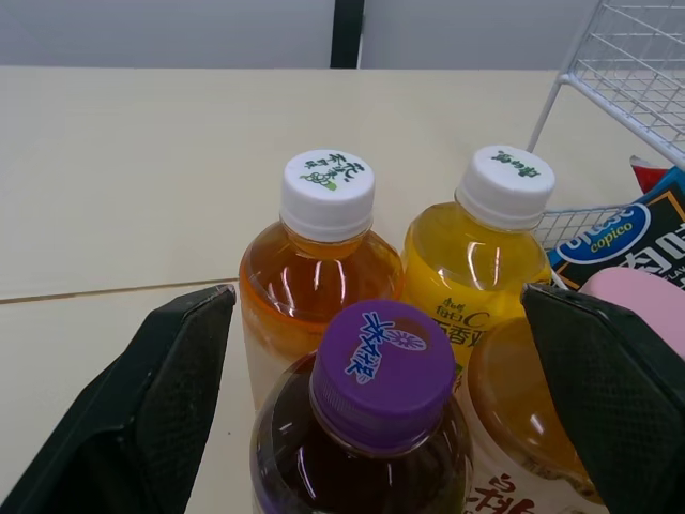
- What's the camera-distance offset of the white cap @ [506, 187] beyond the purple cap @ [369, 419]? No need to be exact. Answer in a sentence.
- It's 56 mm deeper.
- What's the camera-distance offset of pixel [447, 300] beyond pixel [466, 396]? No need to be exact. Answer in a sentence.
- It's 24 mm deeper.
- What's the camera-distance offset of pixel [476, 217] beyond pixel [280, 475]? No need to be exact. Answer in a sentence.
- It's 50 mm deeper.
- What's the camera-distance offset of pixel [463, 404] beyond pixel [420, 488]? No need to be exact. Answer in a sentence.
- It's 38 mm deeper.
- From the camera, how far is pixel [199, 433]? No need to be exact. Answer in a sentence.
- I'd estimate 77 mm.
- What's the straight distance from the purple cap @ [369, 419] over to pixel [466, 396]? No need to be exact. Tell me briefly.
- 62 mm or so.
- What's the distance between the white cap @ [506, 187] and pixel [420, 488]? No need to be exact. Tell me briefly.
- Looks like 92 mm.
